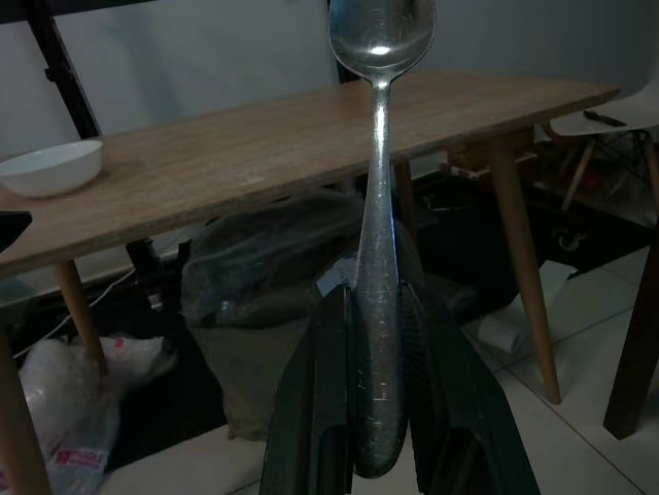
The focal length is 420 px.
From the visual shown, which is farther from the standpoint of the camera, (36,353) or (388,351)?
(36,353)

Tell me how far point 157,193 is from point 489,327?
0.872 metres

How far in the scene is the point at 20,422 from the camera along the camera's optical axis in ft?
1.907

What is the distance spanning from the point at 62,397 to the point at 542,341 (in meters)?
1.018

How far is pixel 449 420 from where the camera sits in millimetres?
67

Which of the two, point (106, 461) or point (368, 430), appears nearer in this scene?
point (368, 430)

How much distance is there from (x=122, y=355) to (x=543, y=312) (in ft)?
3.492

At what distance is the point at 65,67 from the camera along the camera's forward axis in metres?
1.042

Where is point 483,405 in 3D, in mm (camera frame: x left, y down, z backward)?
(-25, 27, -69)

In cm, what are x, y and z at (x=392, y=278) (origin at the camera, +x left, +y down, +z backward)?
(-1.5, 0.9, -10.1)

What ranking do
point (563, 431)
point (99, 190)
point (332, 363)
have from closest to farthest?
1. point (332, 363)
2. point (99, 190)
3. point (563, 431)

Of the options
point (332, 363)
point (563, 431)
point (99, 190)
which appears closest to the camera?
point (332, 363)

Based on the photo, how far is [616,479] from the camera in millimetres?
770

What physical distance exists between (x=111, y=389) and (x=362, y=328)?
1160 millimetres

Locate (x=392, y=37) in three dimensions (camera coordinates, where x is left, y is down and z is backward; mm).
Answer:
(-21, -69, -140)

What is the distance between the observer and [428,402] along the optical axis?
0.245ft

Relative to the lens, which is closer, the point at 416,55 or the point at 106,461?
the point at 416,55

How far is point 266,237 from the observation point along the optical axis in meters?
0.865

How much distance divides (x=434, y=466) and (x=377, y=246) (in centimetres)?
5.2

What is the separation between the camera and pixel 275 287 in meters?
0.785

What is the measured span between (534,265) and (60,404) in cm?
101.3

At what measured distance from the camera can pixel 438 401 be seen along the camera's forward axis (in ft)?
0.233

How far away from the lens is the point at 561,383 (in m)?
0.949
